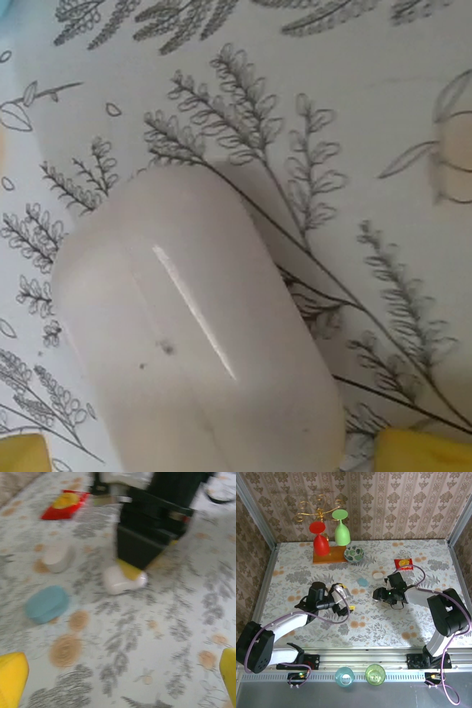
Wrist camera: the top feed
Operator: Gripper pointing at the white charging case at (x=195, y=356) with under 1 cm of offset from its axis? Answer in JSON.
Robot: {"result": false}
